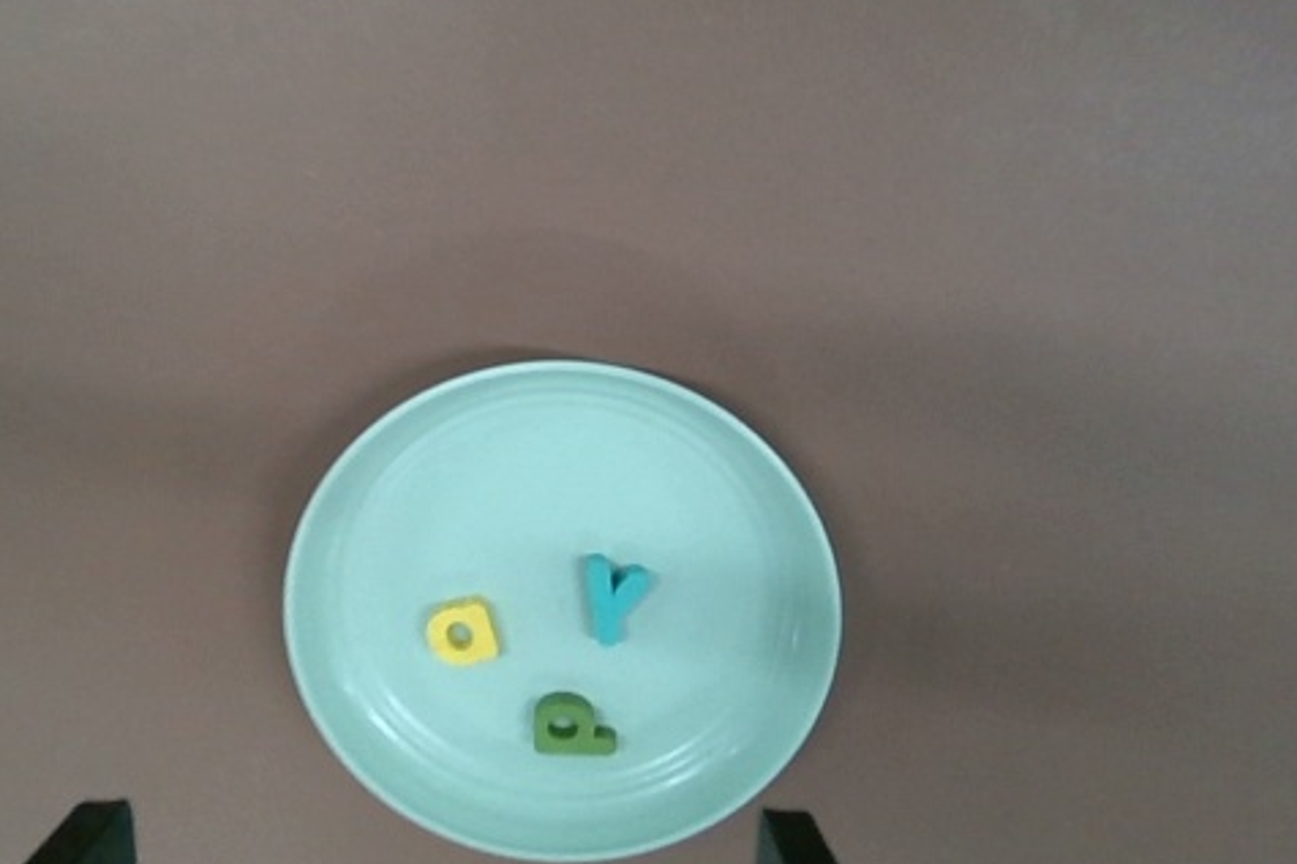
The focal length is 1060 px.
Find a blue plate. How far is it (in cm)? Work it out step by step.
Position in the image: (513, 472)
Opposite edges: (287, 611), (837, 611)
Span in pixels = 837 - 287 = 550 px
Physical span ≈ 19.7 cm
Distance = focal length × physical span / span in pixels = 1060 × 19.7 / 550 = 38.0 cm
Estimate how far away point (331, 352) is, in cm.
37.9
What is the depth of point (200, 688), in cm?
42.4
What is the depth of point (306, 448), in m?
0.390
